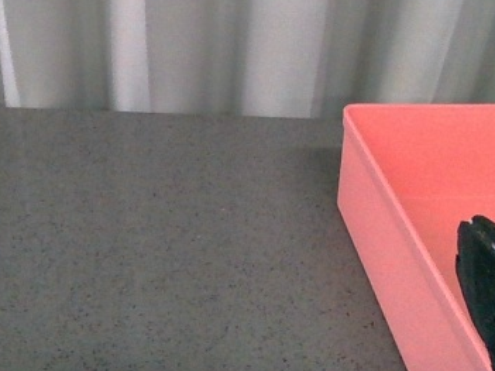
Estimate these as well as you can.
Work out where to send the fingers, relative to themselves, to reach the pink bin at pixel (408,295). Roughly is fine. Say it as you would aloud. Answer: Right fifteen centimetres, down twenty-three centimetres, forward nineteen centimetres.
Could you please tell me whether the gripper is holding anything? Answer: Nothing can be seen being held, though only a black part that may belong to the gripper is in view at the right edge.
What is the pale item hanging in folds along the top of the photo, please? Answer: It appears to be a curtain.
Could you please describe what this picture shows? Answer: A pink, open-topped bin sits at the right of a dark grey speckled surface, with a pale pleated curtain behind it and part of a black object visible at the right edge.
